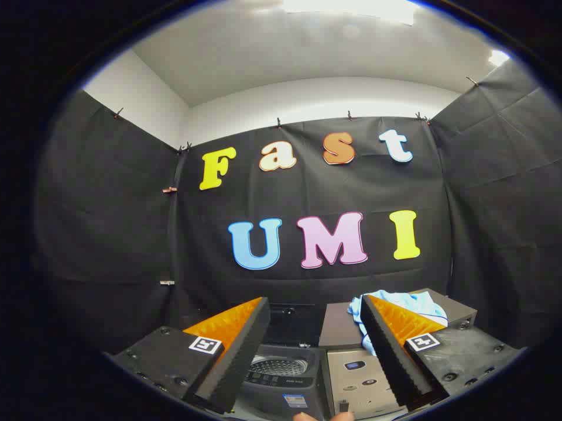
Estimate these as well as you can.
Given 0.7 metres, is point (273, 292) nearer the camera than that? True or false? false
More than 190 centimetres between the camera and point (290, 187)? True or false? false
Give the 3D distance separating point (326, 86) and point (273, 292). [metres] ~2.123 metres
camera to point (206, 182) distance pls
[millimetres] ~1260 millimetres
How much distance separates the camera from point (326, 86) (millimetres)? ~1549 millimetres
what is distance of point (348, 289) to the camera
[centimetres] ~84.6 centimetres
